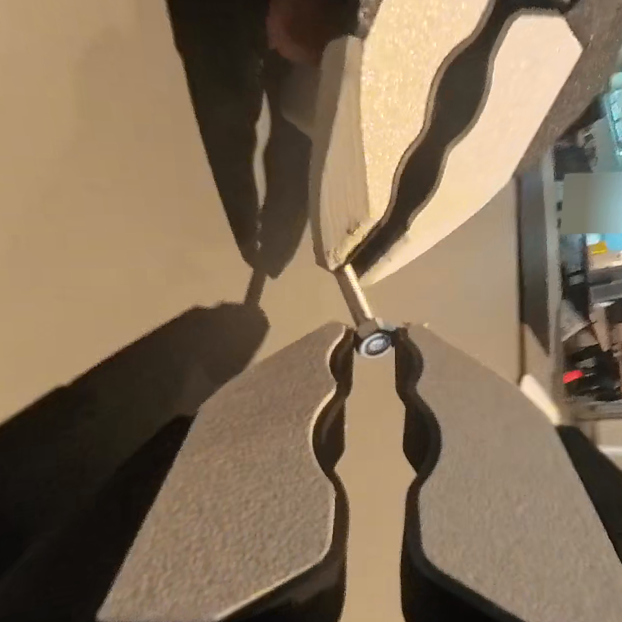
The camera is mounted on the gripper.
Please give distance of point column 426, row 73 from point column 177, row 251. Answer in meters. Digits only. 0.077
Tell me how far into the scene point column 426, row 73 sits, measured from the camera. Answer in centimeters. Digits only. 13.9
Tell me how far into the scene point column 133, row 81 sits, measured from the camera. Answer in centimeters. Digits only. 14.9
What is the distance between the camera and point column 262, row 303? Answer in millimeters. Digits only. 174
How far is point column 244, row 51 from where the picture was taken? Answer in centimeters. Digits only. 19.0
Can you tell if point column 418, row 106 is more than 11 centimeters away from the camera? yes
